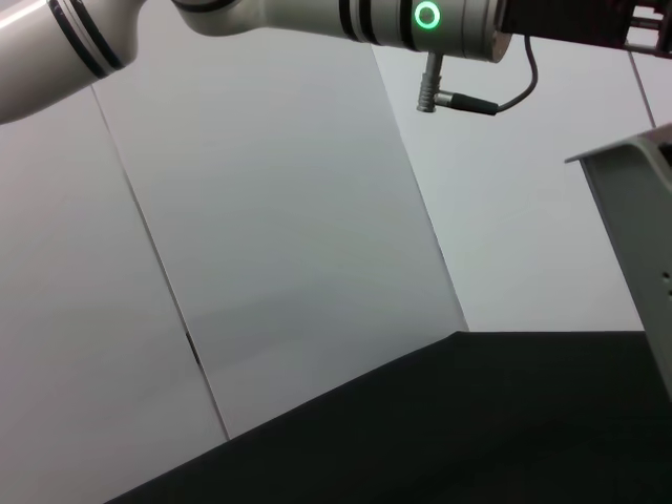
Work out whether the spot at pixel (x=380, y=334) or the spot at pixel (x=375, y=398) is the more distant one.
Ranking the spot at pixel (x=380, y=334) and the spot at pixel (x=375, y=398) by depth, the farther comes out as the spot at pixel (x=380, y=334).
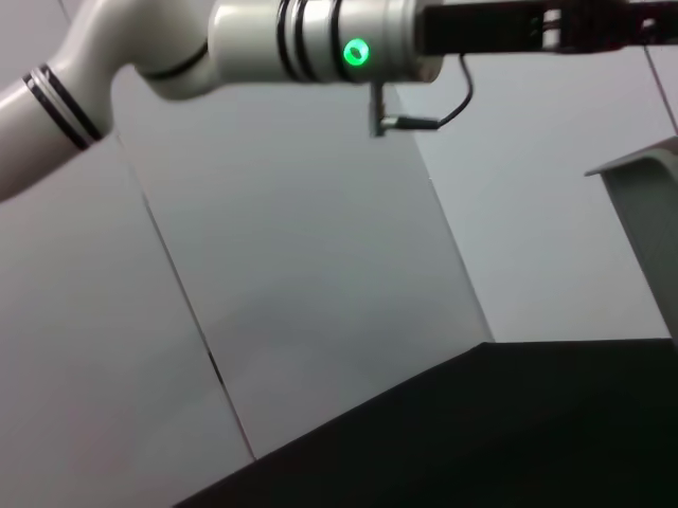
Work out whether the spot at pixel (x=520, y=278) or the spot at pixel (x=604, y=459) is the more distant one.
Ranking the spot at pixel (x=520, y=278) and the spot at pixel (x=604, y=459) by depth, the farther comes out as the spot at pixel (x=520, y=278).
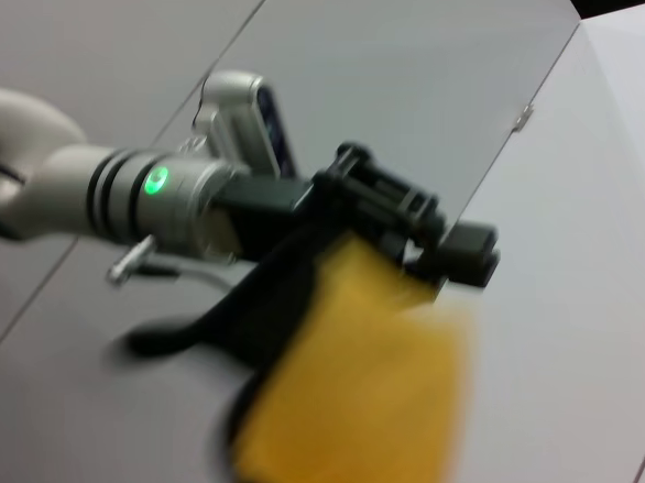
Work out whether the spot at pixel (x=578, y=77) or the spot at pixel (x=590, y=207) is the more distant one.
Ranking the spot at pixel (x=578, y=77) and the spot at pixel (x=590, y=207) by depth, the farther comes out as the spot at pixel (x=578, y=77).
